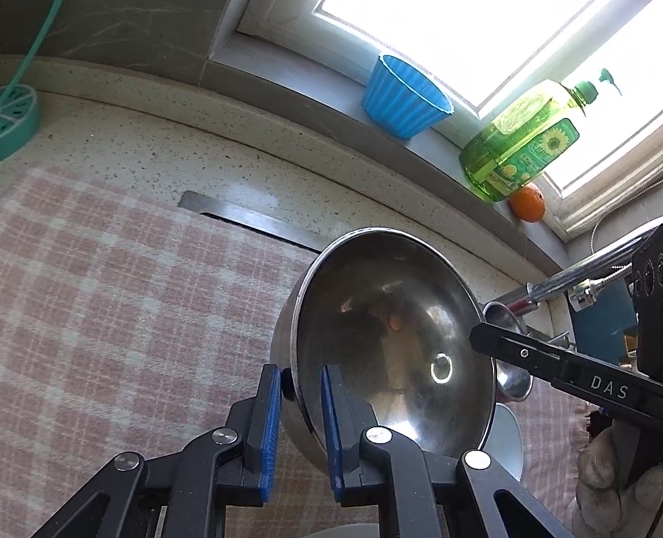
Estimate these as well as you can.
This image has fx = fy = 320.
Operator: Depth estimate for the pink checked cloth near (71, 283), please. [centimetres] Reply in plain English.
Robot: The z-distance from the camera to the pink checked cloth near (71, 283) is 17 cm.
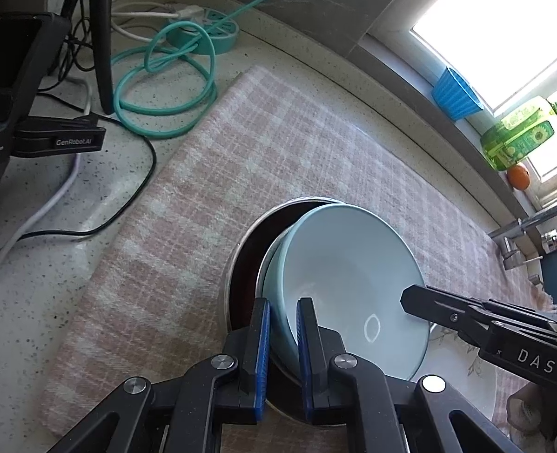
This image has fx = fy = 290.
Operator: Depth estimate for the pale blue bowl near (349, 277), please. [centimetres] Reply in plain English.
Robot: The z-distance from the camera to the pale blue bowl near (349, 277) is 18 cm.
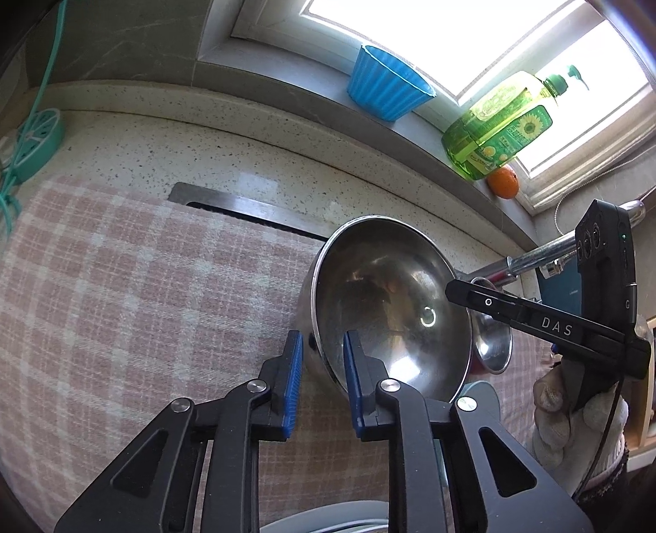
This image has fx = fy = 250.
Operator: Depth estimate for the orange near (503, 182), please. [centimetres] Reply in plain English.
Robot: The z-distance from the camera to the orange near (503, 182) is 35 cm.
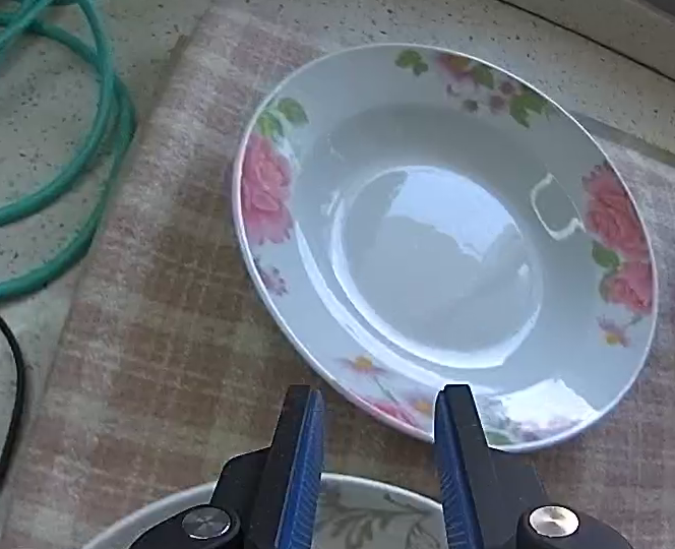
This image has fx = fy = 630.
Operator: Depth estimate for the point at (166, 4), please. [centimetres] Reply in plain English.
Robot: The z-distance from the camera to the point at (166, 4) is 33 cm.
